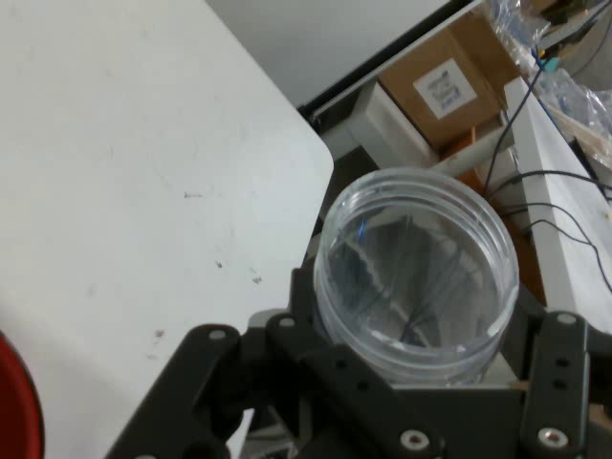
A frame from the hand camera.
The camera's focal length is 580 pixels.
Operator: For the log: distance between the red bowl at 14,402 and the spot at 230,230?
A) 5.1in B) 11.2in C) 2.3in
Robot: B) 11.2in
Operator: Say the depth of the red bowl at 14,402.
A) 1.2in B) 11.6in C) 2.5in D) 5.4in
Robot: B) 11.6in
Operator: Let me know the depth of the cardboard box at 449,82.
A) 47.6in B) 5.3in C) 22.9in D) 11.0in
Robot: A) 47.6in
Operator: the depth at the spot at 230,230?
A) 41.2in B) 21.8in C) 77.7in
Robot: B) 21.8in
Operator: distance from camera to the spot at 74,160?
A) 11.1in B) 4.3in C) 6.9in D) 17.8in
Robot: D) 17.8in
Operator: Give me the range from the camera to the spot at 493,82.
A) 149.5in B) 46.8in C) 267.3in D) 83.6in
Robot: B) 46.8in
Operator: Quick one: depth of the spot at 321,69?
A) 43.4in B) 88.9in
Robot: A) 43.4in
